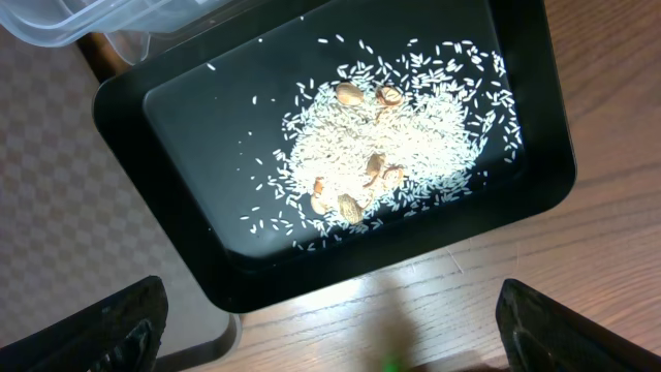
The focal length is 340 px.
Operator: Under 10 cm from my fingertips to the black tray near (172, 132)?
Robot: No
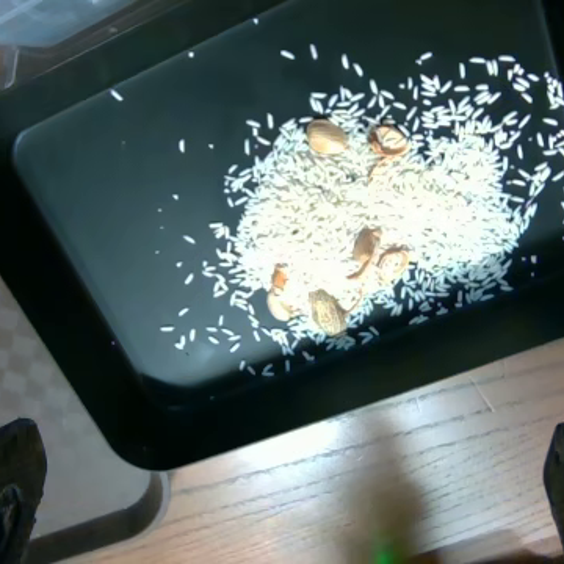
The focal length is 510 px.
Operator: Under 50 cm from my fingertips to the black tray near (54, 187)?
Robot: Yes
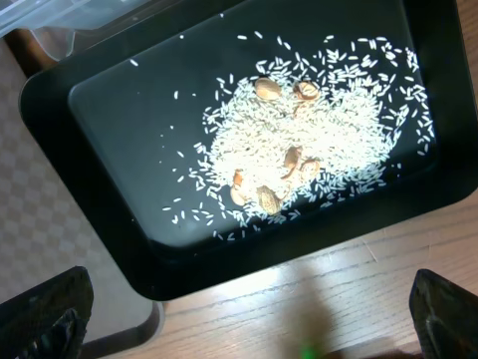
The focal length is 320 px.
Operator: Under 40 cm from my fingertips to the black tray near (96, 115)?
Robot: Yes
